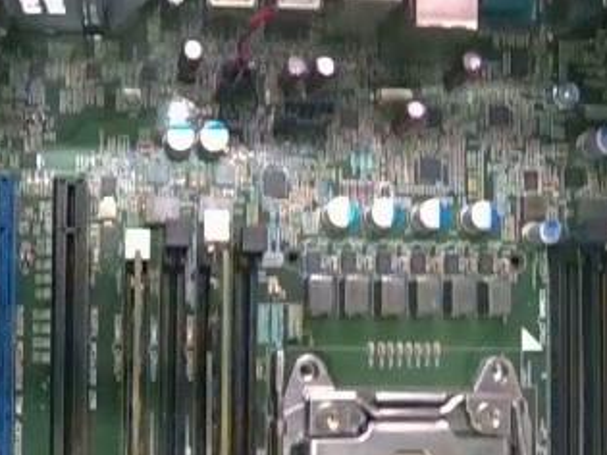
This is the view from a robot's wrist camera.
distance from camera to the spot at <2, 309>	20 cm
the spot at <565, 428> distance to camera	23 cm
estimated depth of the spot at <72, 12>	20 cm
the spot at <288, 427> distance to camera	21 cm
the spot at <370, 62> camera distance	23 cm
